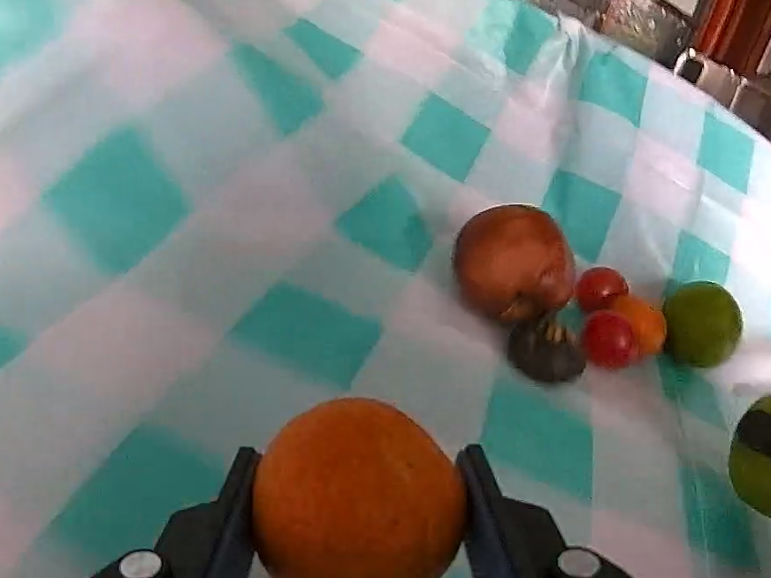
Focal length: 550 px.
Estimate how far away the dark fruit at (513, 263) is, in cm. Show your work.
Physical size ≈ 6.0 cm
Edge pixels: (497, 207), (529, 318)
Size in pixels = sqrt((529 - 497)^2 + (318 - 207)^2) = 116 px
Depth = focal length * physical size / size in pixels = 550 * 6.0 / 116 = 28.4 cm
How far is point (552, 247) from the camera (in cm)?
26.6
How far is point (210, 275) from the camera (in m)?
0.249
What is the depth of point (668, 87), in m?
0.363
